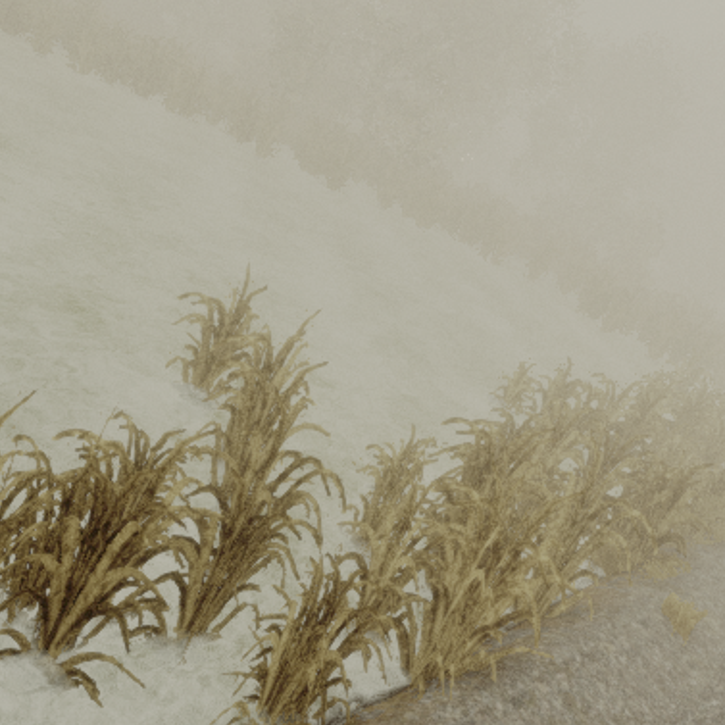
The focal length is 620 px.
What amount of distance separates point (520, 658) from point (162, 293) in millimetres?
6793

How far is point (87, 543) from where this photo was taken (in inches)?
138

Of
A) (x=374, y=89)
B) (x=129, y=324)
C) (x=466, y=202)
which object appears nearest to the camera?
(x=129, y=324)

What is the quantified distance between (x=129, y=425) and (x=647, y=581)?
5.23 meters

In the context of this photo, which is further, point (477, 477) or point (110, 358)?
point (110, 358)

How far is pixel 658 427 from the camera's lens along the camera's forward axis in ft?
32.8

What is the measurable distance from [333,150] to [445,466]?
14376 mm

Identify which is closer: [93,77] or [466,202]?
[93,77]

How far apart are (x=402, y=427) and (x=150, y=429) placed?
354 centimetres

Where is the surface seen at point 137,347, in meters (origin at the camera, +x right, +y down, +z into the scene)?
(-2.62, -0.25, 7.69)

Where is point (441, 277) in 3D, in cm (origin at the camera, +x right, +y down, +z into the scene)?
(227, -246, 1698)

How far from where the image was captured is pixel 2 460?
3.28 metres

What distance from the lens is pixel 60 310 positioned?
7.66m

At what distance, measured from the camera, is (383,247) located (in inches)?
669

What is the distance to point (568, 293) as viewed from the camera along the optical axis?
77.8 feet

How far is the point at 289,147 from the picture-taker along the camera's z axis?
896 inches

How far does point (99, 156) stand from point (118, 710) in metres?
11.5

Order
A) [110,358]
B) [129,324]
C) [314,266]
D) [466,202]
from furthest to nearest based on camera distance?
[466,202] > [314,266] > [129,324] > [110,358]

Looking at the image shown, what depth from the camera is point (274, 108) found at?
66.2ft

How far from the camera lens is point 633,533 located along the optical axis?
715cm

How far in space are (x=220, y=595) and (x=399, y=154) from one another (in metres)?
21.5

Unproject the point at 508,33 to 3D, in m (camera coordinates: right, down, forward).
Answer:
(5.43, -12.26, 21.15)

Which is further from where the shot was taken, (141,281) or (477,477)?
(141,281)
